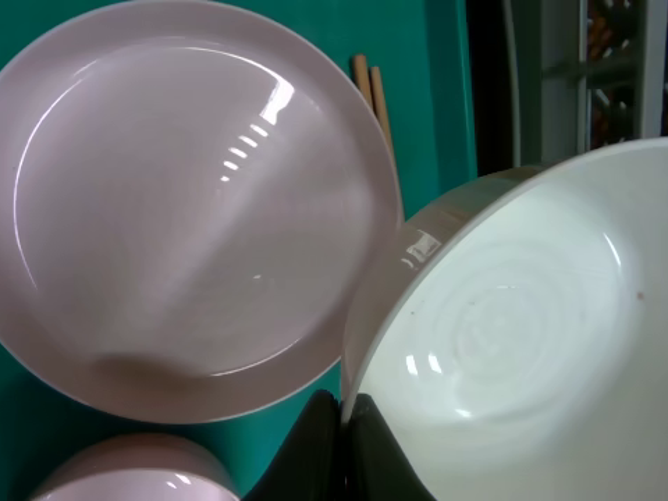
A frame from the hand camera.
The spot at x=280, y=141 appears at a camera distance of 22 centimetres.
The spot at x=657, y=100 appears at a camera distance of 16 centimetres.
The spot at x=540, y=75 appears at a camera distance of 20 centimetres.
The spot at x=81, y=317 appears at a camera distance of 21 centimetres.
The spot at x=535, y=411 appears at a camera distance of 14 centimetres.
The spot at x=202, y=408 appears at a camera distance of 22 centimetres.
